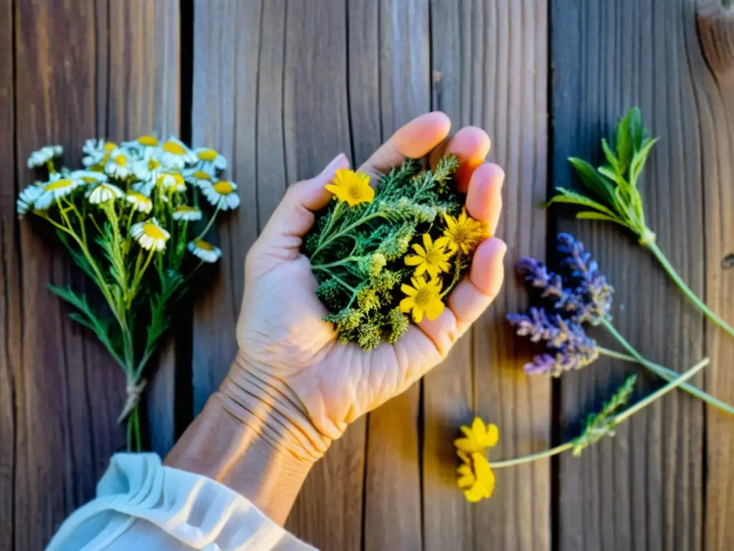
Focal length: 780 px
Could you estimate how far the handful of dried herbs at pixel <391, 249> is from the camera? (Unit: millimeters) about 317 millimeters
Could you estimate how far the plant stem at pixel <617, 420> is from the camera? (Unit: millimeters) about 391 millimeters
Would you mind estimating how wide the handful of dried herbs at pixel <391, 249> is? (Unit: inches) about 2.6 inches
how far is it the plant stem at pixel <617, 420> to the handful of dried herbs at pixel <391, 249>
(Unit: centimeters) about 16.1 centimeters
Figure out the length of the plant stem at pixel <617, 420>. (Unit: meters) about 0.122 meters
